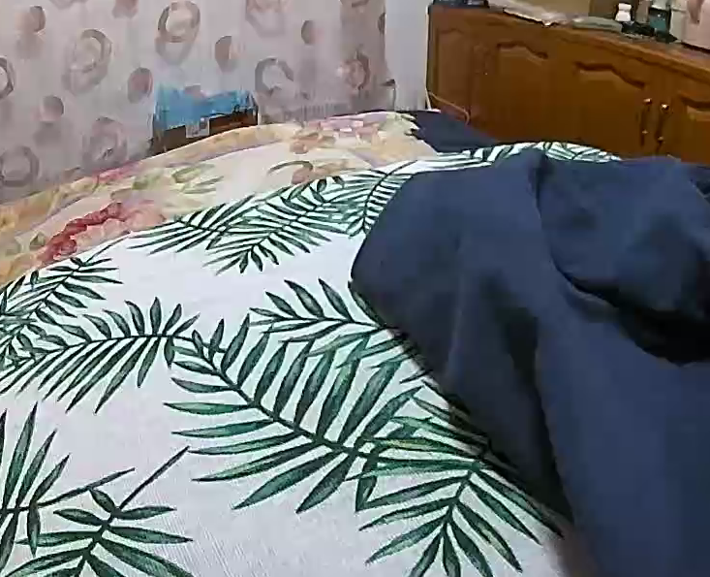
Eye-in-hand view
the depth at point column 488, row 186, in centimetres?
25.4 centimetres

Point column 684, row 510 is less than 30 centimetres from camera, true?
yes

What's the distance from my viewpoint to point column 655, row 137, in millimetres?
1378 millimetres

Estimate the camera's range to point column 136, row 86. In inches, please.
72.7 inches

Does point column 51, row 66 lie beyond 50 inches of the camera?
yes

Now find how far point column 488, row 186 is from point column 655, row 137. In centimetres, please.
136.8 centimetres

